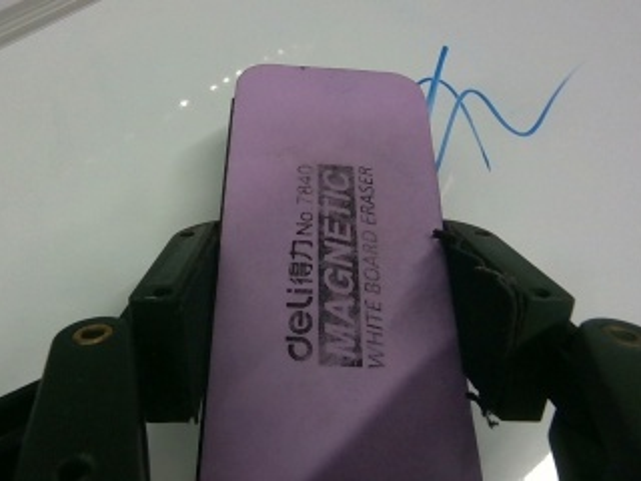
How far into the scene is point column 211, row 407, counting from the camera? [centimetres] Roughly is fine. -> Estimated at 7 centimetres.
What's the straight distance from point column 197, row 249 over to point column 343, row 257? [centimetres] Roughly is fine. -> Looks like 3 centimetres.
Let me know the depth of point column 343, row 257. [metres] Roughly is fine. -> Estimated at 0.09 metres.
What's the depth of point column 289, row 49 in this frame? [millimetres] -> It's roughly 162 millimetres from the lens.
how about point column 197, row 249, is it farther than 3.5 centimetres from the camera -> yes
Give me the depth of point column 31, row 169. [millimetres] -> Approximately 133 millimetres.
